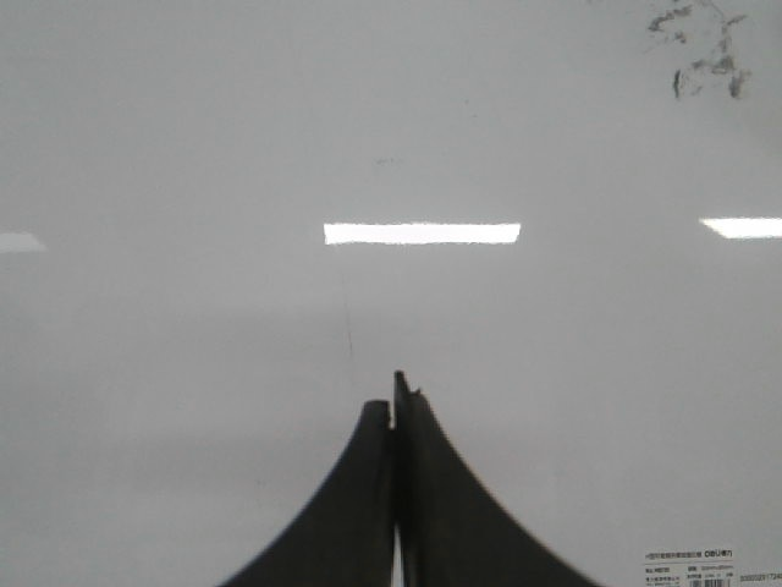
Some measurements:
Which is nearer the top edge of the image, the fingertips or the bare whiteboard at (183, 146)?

The bare whiteboard at (183, 146) is nearer the top of the image than the fingertips.

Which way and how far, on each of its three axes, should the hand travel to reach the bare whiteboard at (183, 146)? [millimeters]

The fingertips need to go 111 mm to the left, 25 mm up and 224 mm forward.

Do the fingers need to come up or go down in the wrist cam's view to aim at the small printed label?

Should be down.

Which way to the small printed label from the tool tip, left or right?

right

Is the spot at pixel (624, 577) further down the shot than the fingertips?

Yes.

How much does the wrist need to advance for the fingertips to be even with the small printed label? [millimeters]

Close to 172 mm.

